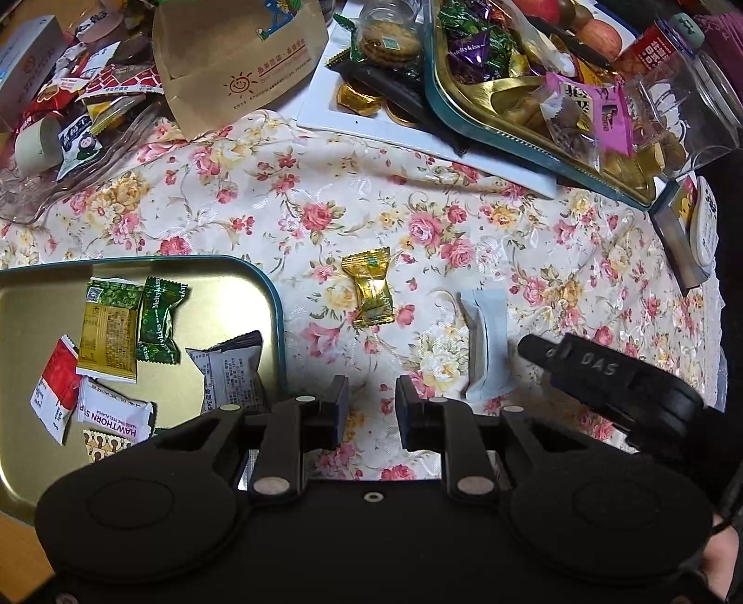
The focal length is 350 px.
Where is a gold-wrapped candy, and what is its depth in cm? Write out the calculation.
Location: (368, 288)
Edges: (364, 251), (377, 325)
Span in the image = √((377 − 364)² + (325 − 251)²) = 75 px
Actual span ≈ 5.1 cm
Depth = focal length × actual span / span in the image = 350 × 5.1 / 75 = 23.8 cm
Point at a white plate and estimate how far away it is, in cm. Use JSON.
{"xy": [324, 116], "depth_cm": 23.7}
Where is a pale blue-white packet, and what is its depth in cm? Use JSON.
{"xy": [485, 344], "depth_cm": 25.2}
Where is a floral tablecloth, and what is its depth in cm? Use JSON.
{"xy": [260, 218], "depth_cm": 23.4}
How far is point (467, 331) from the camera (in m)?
0.252
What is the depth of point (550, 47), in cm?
21.5
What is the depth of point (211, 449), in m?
0.068
